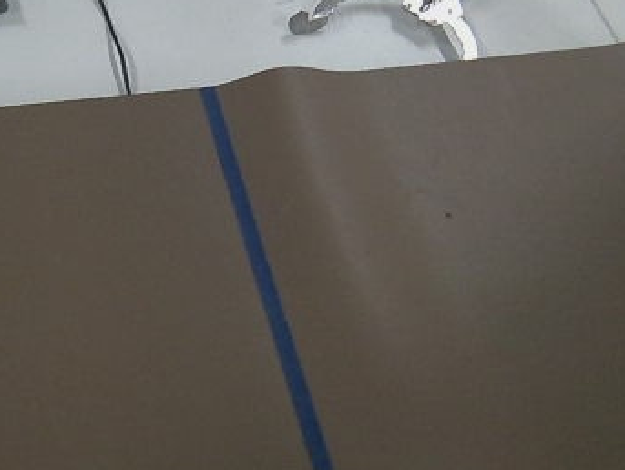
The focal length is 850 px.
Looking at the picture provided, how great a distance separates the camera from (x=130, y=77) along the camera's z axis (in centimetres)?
65.1

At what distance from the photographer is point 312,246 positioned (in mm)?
480

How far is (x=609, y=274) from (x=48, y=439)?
1.076 ft

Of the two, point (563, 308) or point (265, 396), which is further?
point (563, 308)

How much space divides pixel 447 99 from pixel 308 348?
0.205 metres

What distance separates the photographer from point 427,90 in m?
0.559

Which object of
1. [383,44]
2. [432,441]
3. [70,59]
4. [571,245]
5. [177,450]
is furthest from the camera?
[383,44]

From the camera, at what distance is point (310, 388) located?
0.436 metres

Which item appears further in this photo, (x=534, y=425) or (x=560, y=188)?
(x=560, y=188)

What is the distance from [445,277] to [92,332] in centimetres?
19.9

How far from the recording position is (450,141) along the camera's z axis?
54.2 centimetres

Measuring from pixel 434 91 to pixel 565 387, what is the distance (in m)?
0.204

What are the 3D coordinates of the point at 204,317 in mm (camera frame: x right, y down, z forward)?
(-57, 44, 444)

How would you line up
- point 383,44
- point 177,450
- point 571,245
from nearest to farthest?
point 177,450, point 571,245, point 383,44

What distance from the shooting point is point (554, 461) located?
0.444m

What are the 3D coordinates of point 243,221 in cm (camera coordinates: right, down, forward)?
(-3.9, -0.8, 47.9)

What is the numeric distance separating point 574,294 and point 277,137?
0.194m

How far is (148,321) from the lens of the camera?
17.17 inches

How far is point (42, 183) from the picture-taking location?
0.465m

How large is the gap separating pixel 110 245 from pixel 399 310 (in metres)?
0.162

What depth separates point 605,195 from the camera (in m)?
0.544

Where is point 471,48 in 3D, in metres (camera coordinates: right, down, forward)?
(0.132, -0.157, 0.727)

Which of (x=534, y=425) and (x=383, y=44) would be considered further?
(x=383, y=44)
